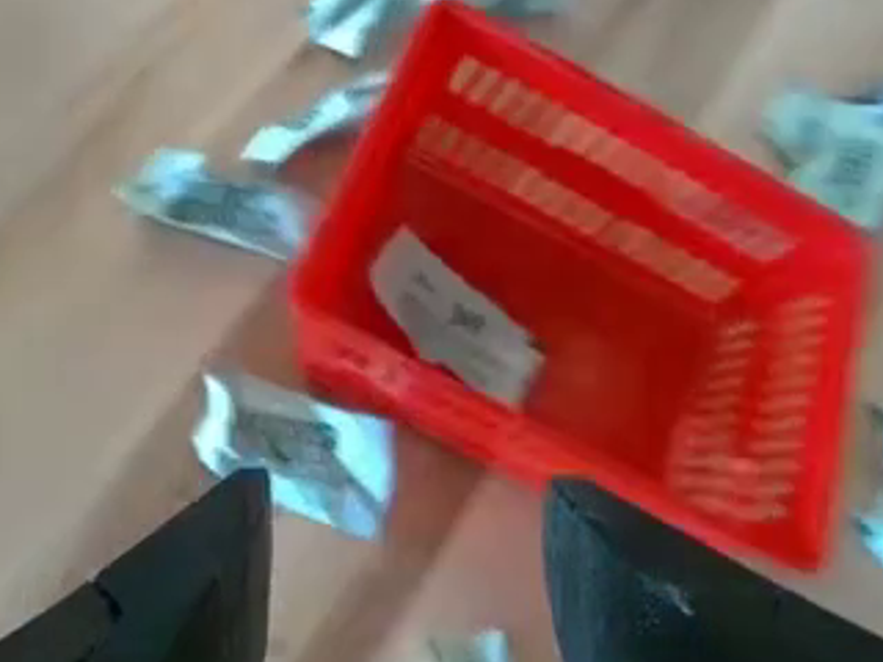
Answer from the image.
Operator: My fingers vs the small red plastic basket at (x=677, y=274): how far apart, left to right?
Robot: Right: 10.4 cm.
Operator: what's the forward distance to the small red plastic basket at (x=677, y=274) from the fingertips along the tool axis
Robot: 19.8 cm.
